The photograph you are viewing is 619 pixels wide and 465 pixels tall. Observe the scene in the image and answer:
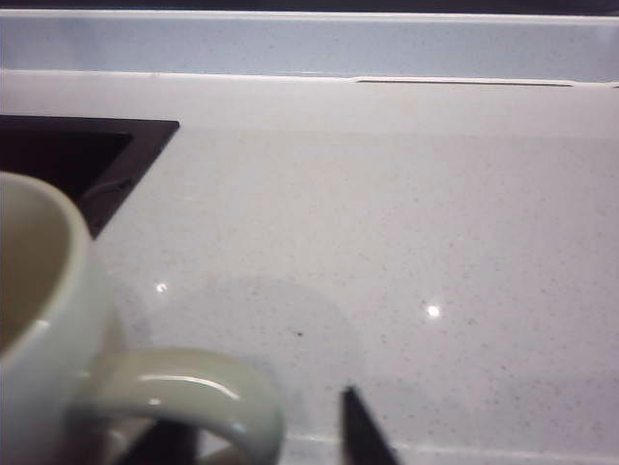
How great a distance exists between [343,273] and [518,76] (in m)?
0.301

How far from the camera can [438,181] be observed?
28.0 cm

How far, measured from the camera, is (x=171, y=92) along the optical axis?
40.0cm

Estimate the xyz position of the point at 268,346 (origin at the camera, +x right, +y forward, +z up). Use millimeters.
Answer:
(-17, 181, -46)

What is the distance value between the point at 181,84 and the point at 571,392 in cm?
38.6

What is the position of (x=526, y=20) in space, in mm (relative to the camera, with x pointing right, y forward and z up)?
(185, 376, 180)

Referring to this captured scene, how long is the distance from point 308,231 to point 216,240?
0.161ft

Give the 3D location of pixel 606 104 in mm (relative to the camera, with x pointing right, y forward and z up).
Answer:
(253, 375, 109)

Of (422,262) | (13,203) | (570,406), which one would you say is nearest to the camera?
(13,203)

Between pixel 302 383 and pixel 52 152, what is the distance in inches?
10.34

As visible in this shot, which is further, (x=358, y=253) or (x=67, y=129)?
(x=67, y=129)

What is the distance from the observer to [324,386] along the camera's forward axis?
0.546 feet

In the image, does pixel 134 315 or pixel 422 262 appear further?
pixel 422 262

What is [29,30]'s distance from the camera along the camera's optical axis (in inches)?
16.50

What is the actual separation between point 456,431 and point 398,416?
2.0cm

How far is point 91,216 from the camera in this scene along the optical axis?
0.253 meters

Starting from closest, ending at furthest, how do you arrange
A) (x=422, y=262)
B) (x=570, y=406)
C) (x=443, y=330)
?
1. (x=570, y=406)
2. (x=443, y=330)
3. (x=422, y=262)

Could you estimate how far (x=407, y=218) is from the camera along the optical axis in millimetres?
249

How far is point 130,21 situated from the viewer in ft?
1.330

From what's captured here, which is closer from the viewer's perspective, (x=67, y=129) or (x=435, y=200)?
(x=435, y=200)

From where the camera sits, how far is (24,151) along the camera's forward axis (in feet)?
1.052

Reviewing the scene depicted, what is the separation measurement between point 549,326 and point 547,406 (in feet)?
0.133

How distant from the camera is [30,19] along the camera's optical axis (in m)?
0.413
